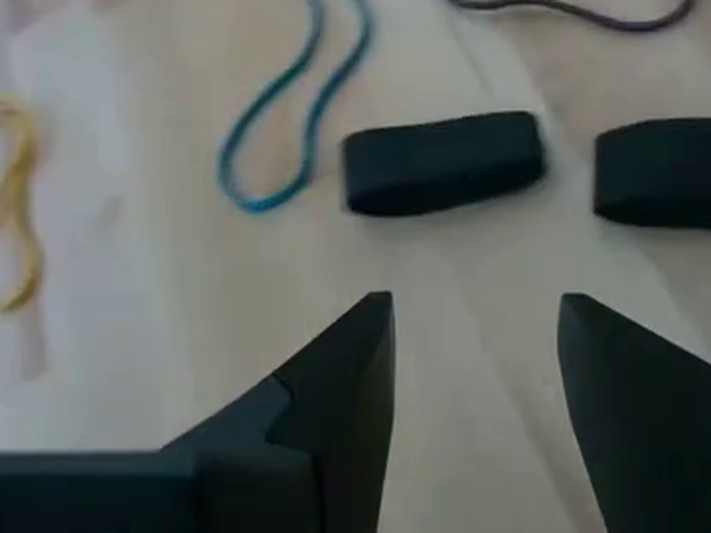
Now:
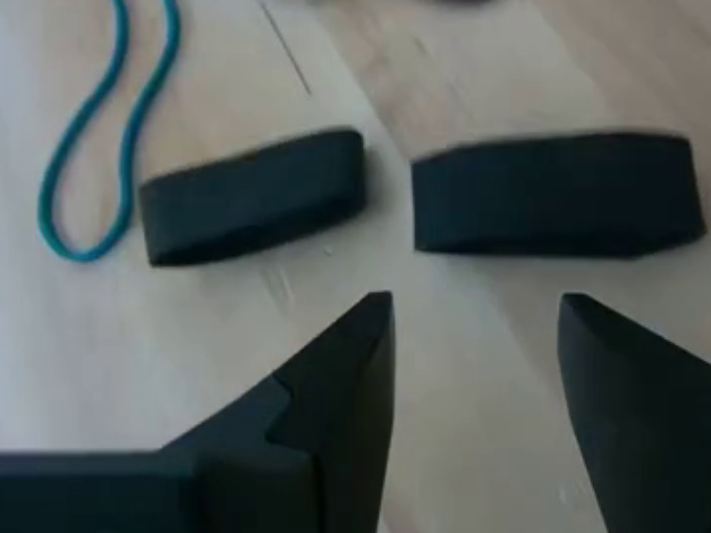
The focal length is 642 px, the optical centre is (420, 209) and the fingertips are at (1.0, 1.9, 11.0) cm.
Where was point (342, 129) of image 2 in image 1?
[522, 112]
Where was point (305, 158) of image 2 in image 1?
[489, 130]
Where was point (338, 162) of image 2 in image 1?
[519, 136]
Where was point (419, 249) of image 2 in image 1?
[592, 210]
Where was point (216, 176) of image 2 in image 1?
[409, 136]
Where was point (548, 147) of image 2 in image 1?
[707, 126]
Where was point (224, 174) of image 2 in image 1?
[416, 136]
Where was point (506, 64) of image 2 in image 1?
[667, 80]
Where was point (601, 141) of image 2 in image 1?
out of view
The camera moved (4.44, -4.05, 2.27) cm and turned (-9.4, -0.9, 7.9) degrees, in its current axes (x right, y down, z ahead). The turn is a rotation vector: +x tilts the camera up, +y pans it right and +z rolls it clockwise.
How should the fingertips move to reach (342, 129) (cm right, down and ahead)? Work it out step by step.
In image 1: (522, 112)
Lens distortion: small
Corrected for the turn = (522, 112) rotated by (9.4, 0.9, -7.9) degrees = (514, -14)
Disparity in x = 514 − 342 = 172 px
Pixels from centre = 514 − 420 = 94 px
Depth = (focal length × move right − pixels from centre × move ahead) / disparity = (642 × 4.44 − 94 × 2.27) / 172 = (2850.48 − 213.38) / 172 = 2637.1 / 172 = 15.3 cm
Right of the camera = (x − centre x) × depth / focal length = (342 − 420) × 15.3 / 642 = -1.9 cm
Down from the camera = (y − centre y) × depth / focal length = (129 − 209) × 15.3 / 642 = -1.9 cm
Offset = (right, down, depth) − fingertips = (-1.9, -1.9, 15.3) − (1.0, 1.9, 11.0) = (-2.9, -3.8, 4.3) cm
If I closed now, would that point be between the fingertips? no
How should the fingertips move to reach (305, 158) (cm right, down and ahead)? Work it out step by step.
In image 1: (489, 130)
Lens distortion: small
Corrected for the turn = (489, 130) rotated by (9.4, 0.9, -7.9) degrees = (482, 10)
Disparity in x = 482 − 305 = 177 px
Pixels from centre = 482 − 420 = 62 px
Depth = (focal length × move right − pixels from centre × move ahead) / disparity = (642 × 4.44 − 62 × 2.27) / 177 = (2850.48 − 140.74) / 177 = 2709.74 / 177 = 15.3 cm
Right of the camera = (x − centre x) × depth / focal length = (305 − 420) × 15.3 / 642 = -2.7 cm
Down from the camera = (y − centre y) × depth / focal length = (158 − 209) × 15.3 / 642 = -1.2 cm
Offset = (right, down, depth) − fingertips = (-2.7, -1.2, 15.3) − (1.0, 1.9, 11.0) = (-3.7, -3.1, 4.3) cm
If I closed now, would that point be between the fingertips? no
